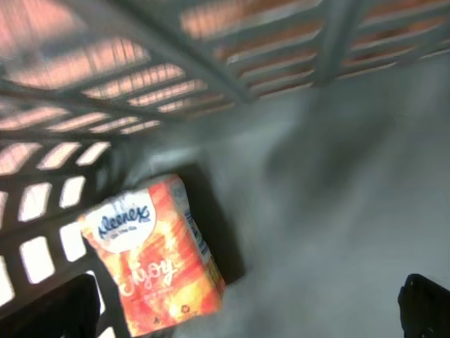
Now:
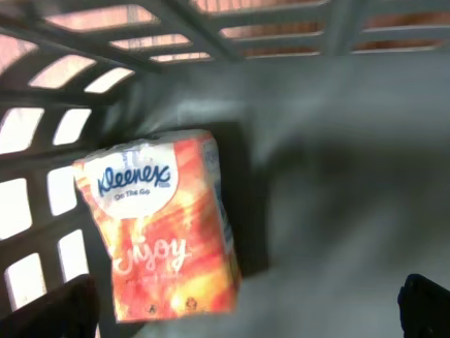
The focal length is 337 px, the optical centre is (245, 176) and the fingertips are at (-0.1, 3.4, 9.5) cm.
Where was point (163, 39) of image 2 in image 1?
[127, 119]
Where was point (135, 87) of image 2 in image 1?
[114, 153]
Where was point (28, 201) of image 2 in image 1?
[49, 252]
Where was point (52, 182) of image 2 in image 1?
[63, 235]
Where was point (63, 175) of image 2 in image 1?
[72, 230]
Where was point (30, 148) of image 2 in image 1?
[45, 213]
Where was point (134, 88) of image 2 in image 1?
[113, 154]
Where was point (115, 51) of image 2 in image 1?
[93, 133]
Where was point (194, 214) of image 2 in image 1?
[173, 237]
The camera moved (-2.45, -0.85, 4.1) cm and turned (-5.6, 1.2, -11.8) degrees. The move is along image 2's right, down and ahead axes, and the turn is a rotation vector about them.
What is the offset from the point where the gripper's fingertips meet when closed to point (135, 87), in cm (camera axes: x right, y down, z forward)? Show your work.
Match in image 1: (114, 153)
Lens distortion: small
Corrected for the turn = (114, 153) rotated by (5.6, -1.2, 11.8) degrees = (115, 92)
Shift in x = 115 - 135 = -20 px
Pixels from centre = 115 - 245 = -130 px
Depth = (focal length * move right - pixels from centre * move ahead) / shift = (337 * (-2.45) - (-130) * 4.1) / (-20) = (-825.65 - (-533)) / (-20) = -292.65 / (-20) = 14.6 cm
Right of the camera = (x - centre x) * depth / focal length = (135 - 245) * 14.6 / 337 = -4.8 cm
Down from the camera = (y - centre y) * depth / focal length = (87 - 176) * 14.6 / 337 = -3.9 cm
From the fingertips = (right, down, depth) - fingertips = (-4.8, -3.9, 14.6) - (-0.1, 3.4, 9.5) = (-4.7, -7.3, 5.1) cm
Would closing now pinch that exact spot? no
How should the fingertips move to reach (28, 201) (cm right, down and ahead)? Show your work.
Match in image 1: (49, 252)
Lens distortion: small
Corrected for the turn = (49, 252) rotated by (5.6, -1.2, 11.8) degrees = (34, 177)
Shift in y = 177 - 201 = -24 px
Pixels from centre = 177 - 176 = 1 px
Depth = (focal length * move down - pixels from centre * move ahead) / shift = (337 * (-0.85) - 1 * 4.1) / (-24) = (-286.45 - 4.1) / (-24) = -290.55 / (-24) = 12.1 cm
Right of the camera = (x - centre x) * depth / focal length = (28 - 245) * 12.1 / 337 = -7.8 cm
Down from the camera = (y - centre y) * depth / focal length = (201 - 176) * 12.1 / 337 = 0.9 cm
From the fingertips = (right, down, depth) - fingertips = (-7.8, 0.9, 12.1) - (-0.1, 3.4, 9.5) = (-7.7, -2.5, 2.6) cm
Would closing now pinch that exact spot? no
